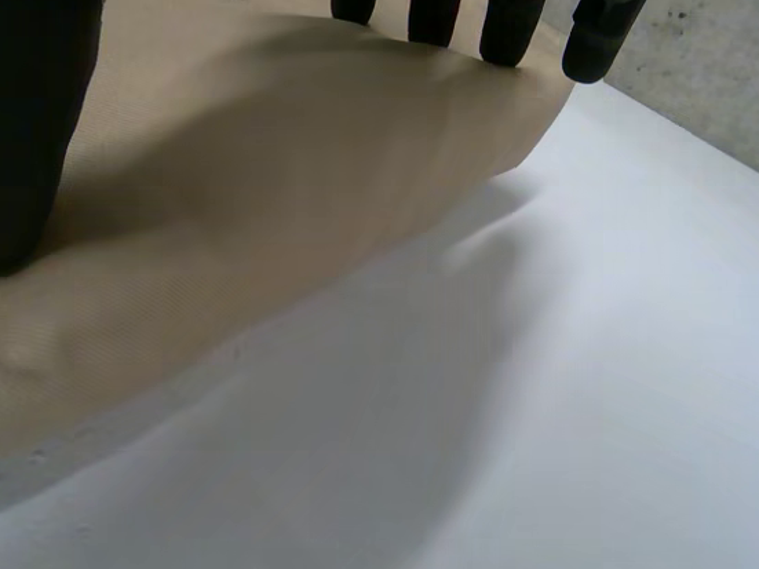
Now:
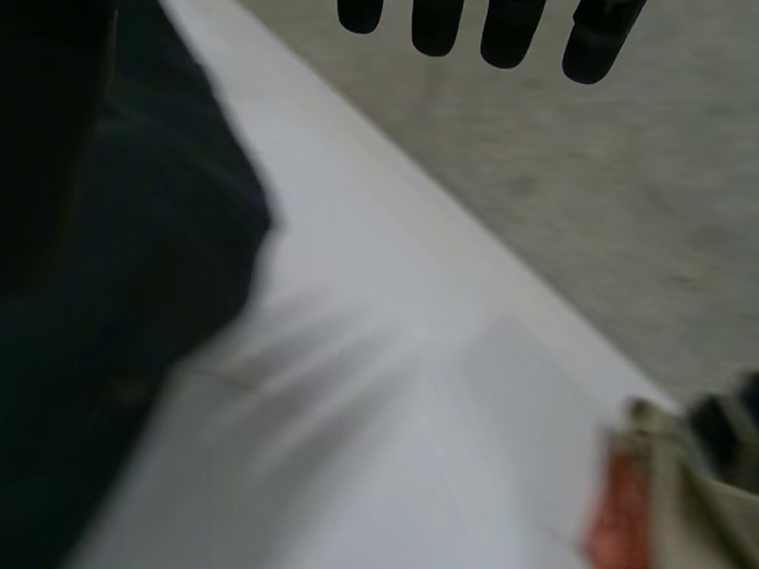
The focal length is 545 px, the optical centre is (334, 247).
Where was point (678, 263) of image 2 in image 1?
out of view
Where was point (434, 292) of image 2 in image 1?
[566, 150]
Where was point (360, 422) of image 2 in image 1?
[465, 311]
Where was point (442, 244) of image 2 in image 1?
[567, 103]
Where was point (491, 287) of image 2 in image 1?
[647, 150]
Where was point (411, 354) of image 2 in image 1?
[543, 219]
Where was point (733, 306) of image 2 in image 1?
out of view
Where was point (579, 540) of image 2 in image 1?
out of view
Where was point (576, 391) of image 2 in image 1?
out of view
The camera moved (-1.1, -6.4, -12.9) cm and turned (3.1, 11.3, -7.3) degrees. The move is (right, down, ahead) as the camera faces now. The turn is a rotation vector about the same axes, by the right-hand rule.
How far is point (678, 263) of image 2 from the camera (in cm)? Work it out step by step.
Same point in image 1: out of view, so can't triangulate
Depth by eye: about 60.2 cm
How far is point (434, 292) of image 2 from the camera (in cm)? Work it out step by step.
Same point in image 1: (566, 150)
Lens distortion: small
Corrected for the turn = (566, 150) rotated by (-3.1, -11.3, 7.3) degrees = (454, 207)
Parallax in y = 207 - 292 = -85 px
Pixels from centre = 207 - 247 = -40 px
Depth = (focal length * move down - pixels from centre * move ahead) / parallax = (545 * (-6.4) - (-40) * (-12.9)) / (-85) = (-3488 - 516) / (-85) = -4004 / (-85) = 47.1 cm
